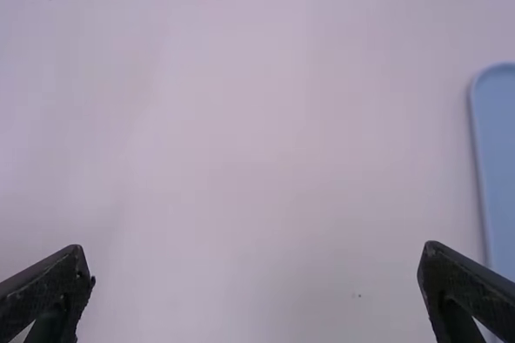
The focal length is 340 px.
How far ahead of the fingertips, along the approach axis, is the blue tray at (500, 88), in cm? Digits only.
22.4
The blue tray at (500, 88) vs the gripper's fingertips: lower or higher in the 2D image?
higher
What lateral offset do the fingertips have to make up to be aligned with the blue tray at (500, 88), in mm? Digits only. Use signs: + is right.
222
